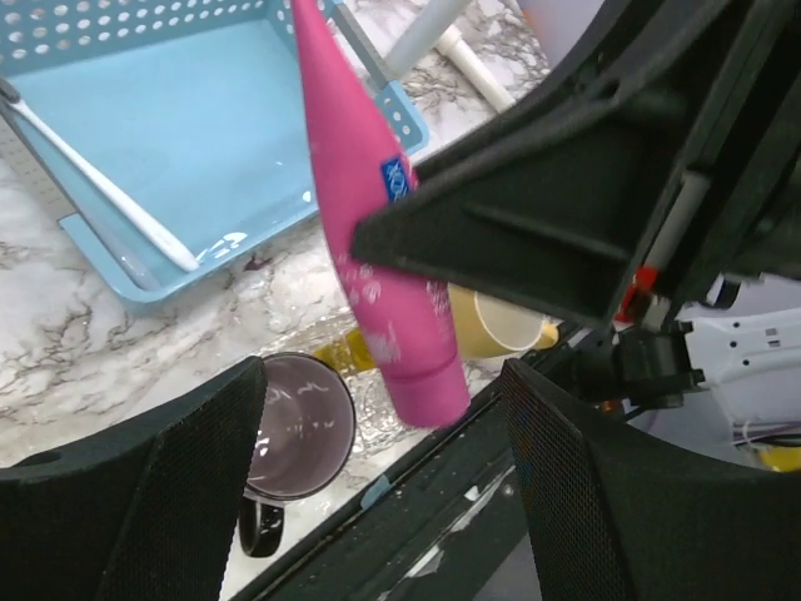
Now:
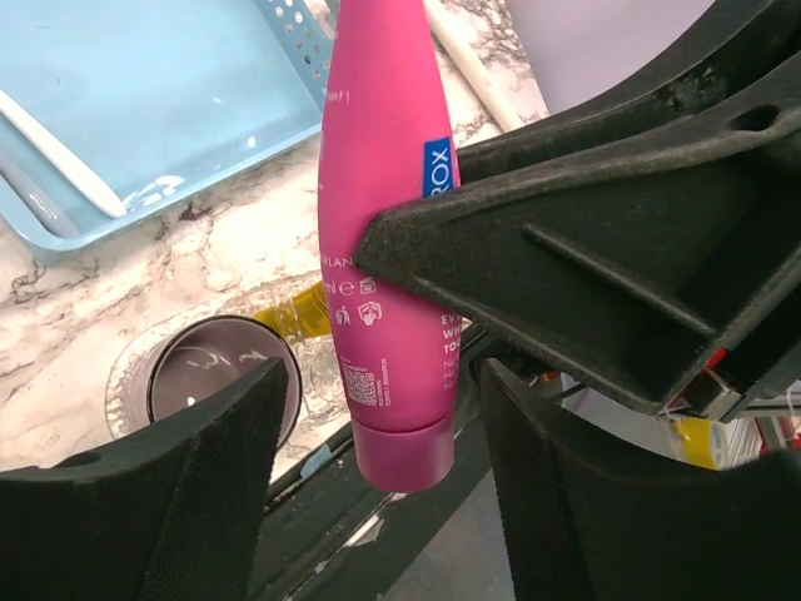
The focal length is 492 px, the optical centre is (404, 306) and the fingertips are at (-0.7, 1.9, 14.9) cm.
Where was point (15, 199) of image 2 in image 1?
[111, 261]
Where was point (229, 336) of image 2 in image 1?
[289, 372]
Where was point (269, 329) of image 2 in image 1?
[324, 364]
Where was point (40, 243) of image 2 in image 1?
[130, 296]
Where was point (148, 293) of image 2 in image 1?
[219, 337]
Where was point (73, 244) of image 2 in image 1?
[156, 296]
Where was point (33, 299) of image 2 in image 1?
[124, 346]
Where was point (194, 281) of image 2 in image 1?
[258, 324]
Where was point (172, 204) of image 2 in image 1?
[237, 256]
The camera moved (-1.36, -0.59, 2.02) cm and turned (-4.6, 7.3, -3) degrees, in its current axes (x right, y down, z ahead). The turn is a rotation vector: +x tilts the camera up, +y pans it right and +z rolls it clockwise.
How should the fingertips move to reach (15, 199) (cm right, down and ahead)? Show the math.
Match in image 1: (111, 261)
Lens distortion: small
Corrected for the turn = (111, 261) rotated by (4.6, -7.3, 3) degrees = (18, 196)
Parallax in x = 18 − 15 = 3 px, too small to triangulate
Depth by eye ≈ 23.0 cm
Right of the camera ≈ -18.5 cm
Down from the camera ≈ -5.1 cm
Offset = (right, down, depth) − fingertips = (-18.5, -5.1, 23.0) − (-0.7, 1.9, 14.9) = (-17.8, -7.0, 8.1) cm
Between the fingers? no
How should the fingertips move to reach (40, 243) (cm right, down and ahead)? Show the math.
Match in image 1: (130, 296)
Lens distortion: small
Corrected for the turn = (130, 296) rotated by (4.6, -7.3, 3) degrees = (41, 236)
Parallax in y = 236 − 243 = -7 px, too small to triangulate
Depth by eye ≈ 23.3 cm
Right of the camera ≈ -17.5 cm
Down from the camera ≈ -3.0 cm
Offset = (right, down, depth) − fingertips = (-17.5, -3.0, 23.3) − (-0.7, 1.9, 14.9) = (-16.8, -4.9, 8.4) cm
Between the fingers? no
